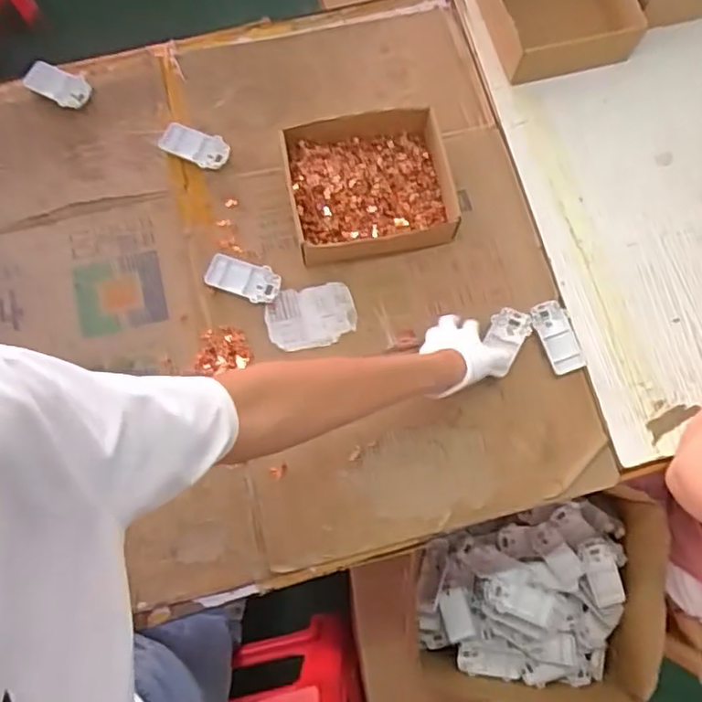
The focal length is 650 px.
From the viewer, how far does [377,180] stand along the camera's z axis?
855mm

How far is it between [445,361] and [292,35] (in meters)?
0.591

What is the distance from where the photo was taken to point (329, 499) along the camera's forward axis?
77.8cm

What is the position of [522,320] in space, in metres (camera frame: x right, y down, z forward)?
(0.219, -0.039, 0.829)

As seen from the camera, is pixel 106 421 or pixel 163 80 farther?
pixel 163 80

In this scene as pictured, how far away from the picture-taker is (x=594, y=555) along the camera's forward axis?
3.204ft

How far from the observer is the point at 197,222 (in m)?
0.867

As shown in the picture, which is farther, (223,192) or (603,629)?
(603,629)

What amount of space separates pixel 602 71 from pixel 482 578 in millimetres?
765

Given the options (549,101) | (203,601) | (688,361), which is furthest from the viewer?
(549,101)

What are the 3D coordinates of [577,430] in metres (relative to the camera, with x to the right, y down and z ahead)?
(0.279, 0.099, 0.799)

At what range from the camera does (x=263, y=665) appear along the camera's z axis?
3.797 ft

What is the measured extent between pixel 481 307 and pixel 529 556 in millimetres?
406

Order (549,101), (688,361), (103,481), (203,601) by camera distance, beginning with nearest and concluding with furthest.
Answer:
1. (103,481)
2. (203,601)
3. (688,361)
4. (549,101)

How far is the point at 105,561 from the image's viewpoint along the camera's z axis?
0.364 meters

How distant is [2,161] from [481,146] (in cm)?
65.9

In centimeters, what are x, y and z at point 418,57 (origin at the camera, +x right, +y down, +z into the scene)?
(9.8, -42.9, 94.6)

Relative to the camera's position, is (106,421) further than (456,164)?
No

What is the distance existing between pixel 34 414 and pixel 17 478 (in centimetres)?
3.0

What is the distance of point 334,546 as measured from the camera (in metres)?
0.766

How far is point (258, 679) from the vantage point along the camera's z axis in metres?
1.143

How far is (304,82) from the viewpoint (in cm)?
97.3

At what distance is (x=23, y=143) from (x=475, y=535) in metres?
0.873
